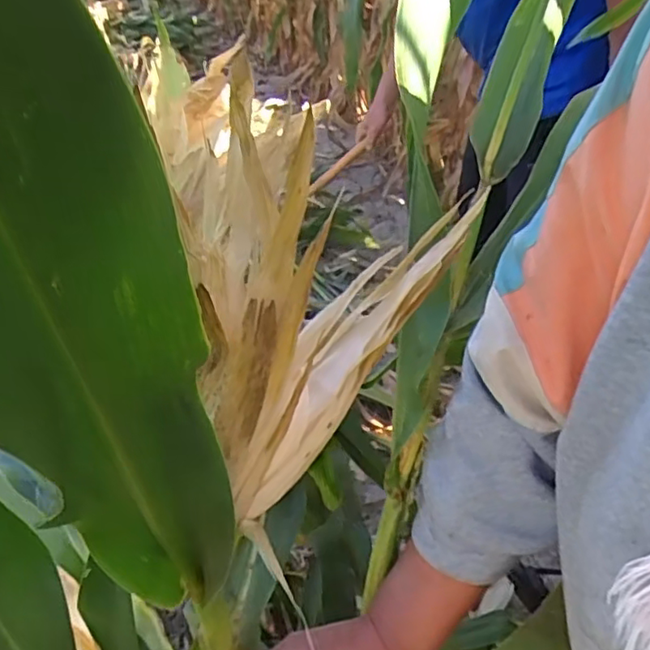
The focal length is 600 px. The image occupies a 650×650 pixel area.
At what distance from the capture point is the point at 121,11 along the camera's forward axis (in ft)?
6.962

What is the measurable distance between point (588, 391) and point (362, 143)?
4.336 feet

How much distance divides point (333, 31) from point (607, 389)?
2108mm

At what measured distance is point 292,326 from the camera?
28.0cm

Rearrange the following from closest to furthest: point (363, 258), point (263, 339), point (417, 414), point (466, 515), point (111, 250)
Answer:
point (111, 250), point (263, 339), point (466, 515), point (417, 414), point (363, 258)

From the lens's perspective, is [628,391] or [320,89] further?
[320,89]

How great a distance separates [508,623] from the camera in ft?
1.752

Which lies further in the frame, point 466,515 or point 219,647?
point 219,647

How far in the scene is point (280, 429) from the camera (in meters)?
0.294

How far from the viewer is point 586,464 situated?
0.276 m

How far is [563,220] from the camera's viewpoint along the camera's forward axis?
27.7 centimetres

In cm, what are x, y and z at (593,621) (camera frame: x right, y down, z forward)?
(10.8, 11.9, 24.2)

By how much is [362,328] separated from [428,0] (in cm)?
21.7

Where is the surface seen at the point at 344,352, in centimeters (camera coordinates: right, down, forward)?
(1.0, 1.5, 32.8)

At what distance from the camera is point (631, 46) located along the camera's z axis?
23.7cm

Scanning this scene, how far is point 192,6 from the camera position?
247.2 cm

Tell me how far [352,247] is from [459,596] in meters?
1.674

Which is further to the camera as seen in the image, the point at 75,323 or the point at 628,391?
the point at 628,391

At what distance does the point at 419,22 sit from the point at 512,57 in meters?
0.079

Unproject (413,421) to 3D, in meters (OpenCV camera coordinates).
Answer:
(0.060, 0.065, 0.405)

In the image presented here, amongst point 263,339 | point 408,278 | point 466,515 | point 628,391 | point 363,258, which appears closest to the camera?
point 628,391

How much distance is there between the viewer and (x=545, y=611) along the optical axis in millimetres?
340

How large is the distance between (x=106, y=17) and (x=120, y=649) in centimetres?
218.3
